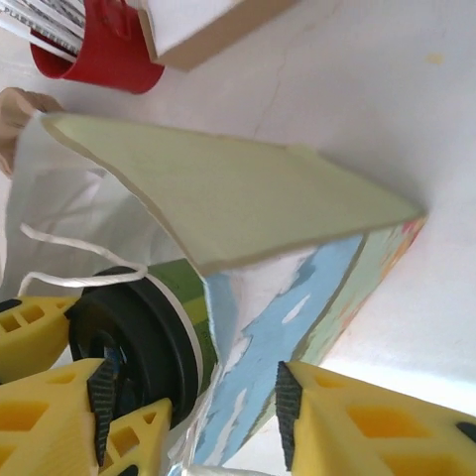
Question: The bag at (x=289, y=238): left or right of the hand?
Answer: Right

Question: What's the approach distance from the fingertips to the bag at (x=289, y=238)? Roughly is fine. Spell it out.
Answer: Seven centimetres

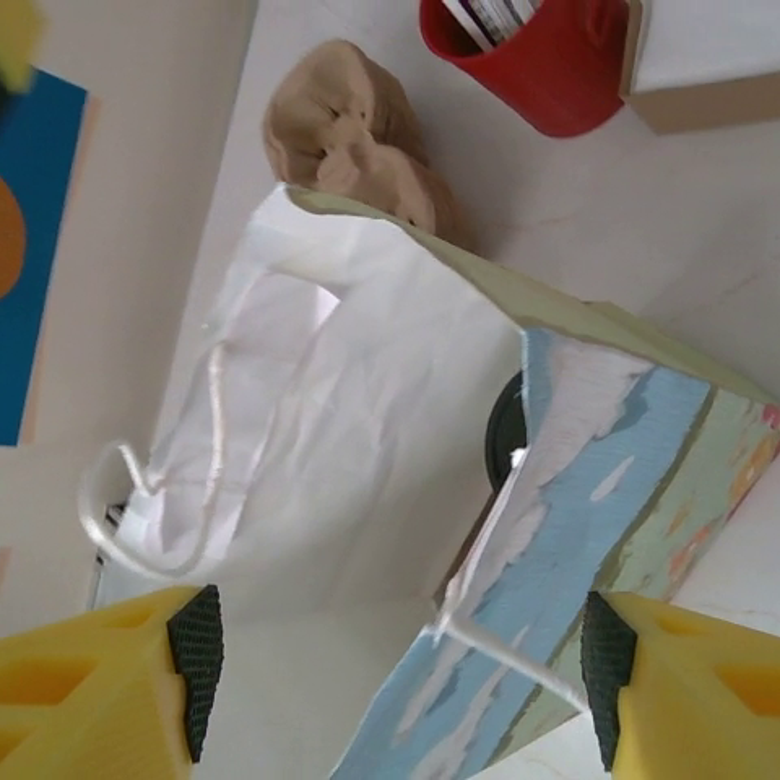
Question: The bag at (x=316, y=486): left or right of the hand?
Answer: Left

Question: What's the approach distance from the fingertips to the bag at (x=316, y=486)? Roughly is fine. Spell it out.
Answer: Nineteen centimetres

